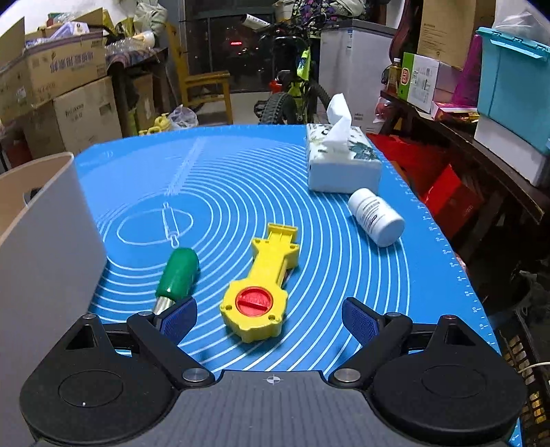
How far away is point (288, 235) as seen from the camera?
243 millimetres

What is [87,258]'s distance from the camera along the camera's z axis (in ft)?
0.608

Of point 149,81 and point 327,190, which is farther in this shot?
point 149,81

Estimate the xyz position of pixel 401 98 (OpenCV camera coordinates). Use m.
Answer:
(0.530, -0.602, 0.864)

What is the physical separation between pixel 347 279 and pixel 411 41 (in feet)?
3.836

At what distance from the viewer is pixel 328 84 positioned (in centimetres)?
141.5

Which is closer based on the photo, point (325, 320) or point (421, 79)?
point (325, 320)

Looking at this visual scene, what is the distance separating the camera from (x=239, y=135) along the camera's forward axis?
47.5cm

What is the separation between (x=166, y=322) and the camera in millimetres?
95

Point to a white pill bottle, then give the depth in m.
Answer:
(376, 217), 0.235 m

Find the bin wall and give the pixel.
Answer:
(45, 220)

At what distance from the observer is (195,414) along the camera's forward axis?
44mm

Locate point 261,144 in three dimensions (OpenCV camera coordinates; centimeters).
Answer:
(-2.4, -17.5, 43.9)

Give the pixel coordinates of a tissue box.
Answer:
[342,162]

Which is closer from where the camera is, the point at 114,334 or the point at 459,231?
the point at 114,334

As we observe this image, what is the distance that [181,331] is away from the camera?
0.108 meters

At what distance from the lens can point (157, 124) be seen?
55.40 inches

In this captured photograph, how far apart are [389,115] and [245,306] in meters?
1.185

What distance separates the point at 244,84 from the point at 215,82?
1334 mm

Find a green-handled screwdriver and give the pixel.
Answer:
[177,273]

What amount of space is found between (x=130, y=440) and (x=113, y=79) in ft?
4.449
